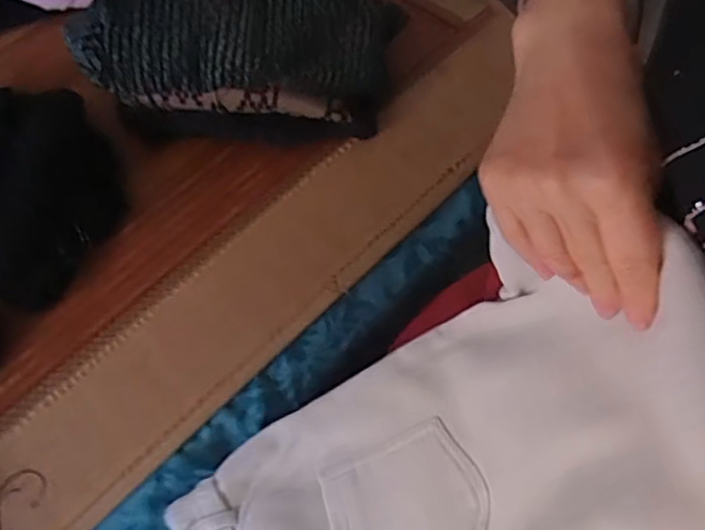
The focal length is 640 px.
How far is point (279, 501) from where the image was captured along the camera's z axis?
47.5 cm

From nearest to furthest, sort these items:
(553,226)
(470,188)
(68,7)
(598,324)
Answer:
(553,226), (598,324), (470,188), (68,7)

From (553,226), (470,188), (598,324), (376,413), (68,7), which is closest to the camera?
(553,226)

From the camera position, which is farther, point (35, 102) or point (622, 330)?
point (35, 102)

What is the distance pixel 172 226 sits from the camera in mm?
625

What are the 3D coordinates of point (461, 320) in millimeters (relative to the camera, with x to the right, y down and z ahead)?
(77, 39, 450)

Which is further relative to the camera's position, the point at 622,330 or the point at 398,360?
the point at 398,360

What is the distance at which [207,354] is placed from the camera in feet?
1.806

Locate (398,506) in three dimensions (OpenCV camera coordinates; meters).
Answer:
(0.032, 0.163, 0.435)

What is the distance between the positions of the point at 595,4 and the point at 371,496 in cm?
33.7

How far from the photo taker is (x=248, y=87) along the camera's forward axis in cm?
58.4

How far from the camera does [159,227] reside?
626 millimetres

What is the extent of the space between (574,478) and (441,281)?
1.017 ft

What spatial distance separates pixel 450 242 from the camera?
0.615 meters

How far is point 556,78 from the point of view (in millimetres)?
282

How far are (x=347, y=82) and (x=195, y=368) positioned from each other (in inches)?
11.60

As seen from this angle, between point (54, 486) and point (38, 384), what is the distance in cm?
9.0

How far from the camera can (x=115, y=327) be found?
1.889 ft

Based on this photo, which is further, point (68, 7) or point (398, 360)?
point (68, 7)

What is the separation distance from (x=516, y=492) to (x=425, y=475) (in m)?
0.083

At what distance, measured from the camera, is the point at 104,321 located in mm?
578

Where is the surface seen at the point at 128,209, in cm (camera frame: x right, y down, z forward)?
(-21.8, -5.4, 63.8)

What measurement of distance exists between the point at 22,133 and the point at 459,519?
0.524 metres
